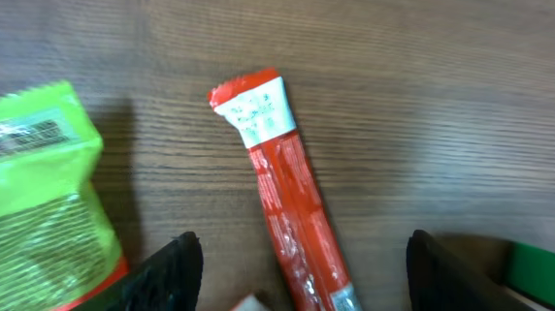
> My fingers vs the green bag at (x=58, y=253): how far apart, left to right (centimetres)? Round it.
left by 9
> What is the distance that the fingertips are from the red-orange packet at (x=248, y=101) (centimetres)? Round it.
7
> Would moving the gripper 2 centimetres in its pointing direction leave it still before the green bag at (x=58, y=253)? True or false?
False
